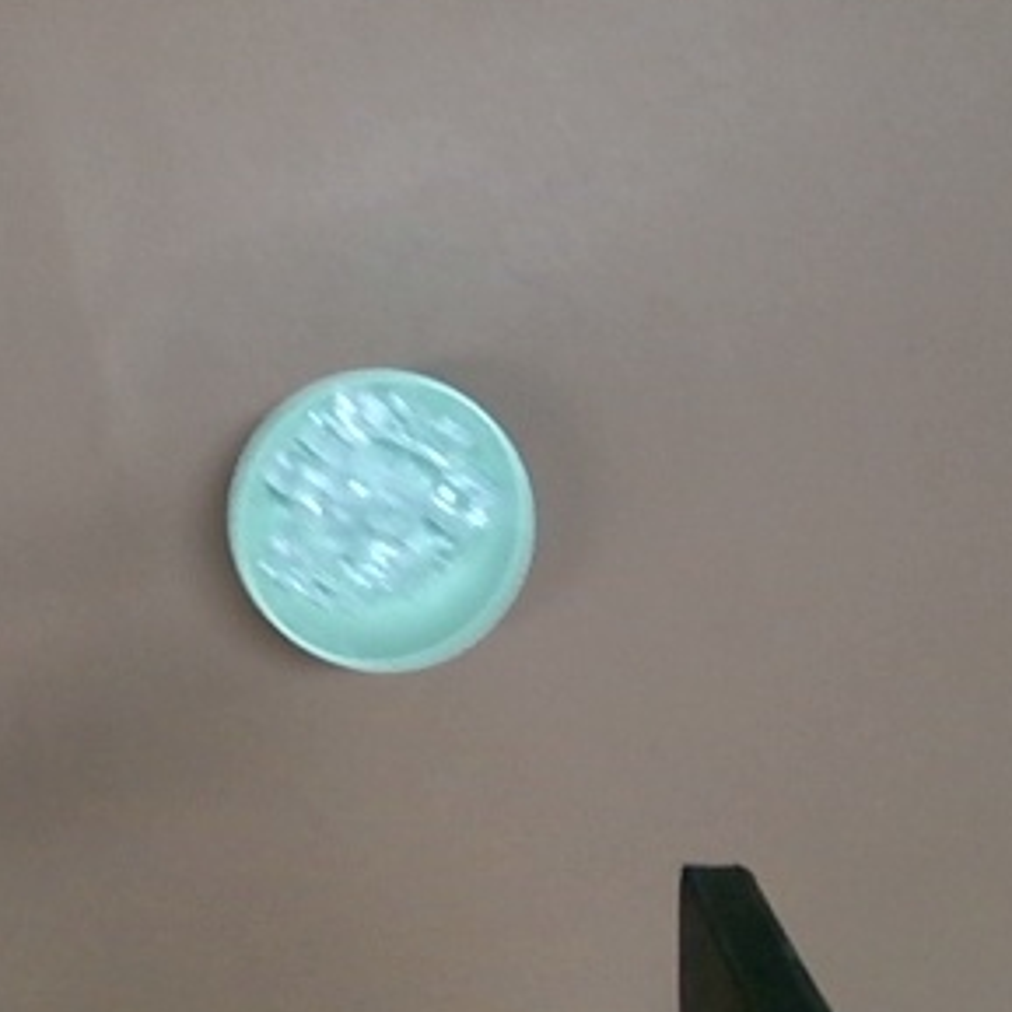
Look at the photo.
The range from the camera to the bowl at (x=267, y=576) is 62.3 centimetres.
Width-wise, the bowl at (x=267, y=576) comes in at 13.9 centimetres.
